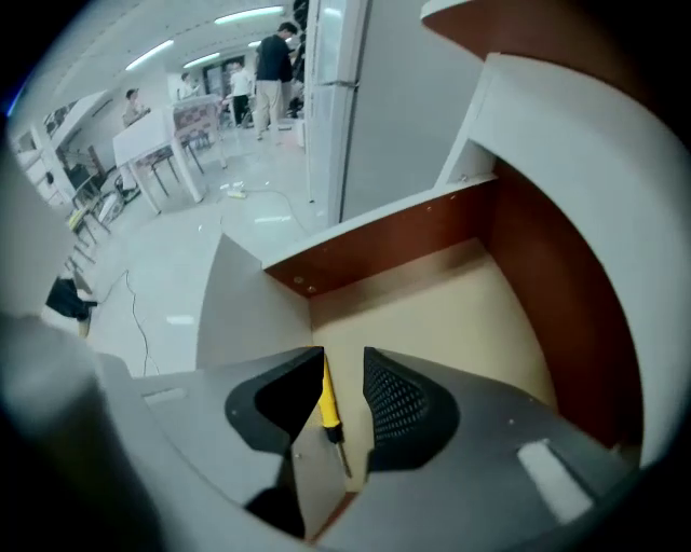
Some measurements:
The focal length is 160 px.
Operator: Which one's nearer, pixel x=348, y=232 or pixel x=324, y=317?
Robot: pixel x=348, y=232
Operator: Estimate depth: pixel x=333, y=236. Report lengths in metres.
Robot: 0.14
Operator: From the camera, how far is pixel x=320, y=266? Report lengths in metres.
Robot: 0.17
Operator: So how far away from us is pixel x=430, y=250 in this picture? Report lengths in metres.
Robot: 0.19
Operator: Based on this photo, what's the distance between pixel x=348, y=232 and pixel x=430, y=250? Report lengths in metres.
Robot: 0.12
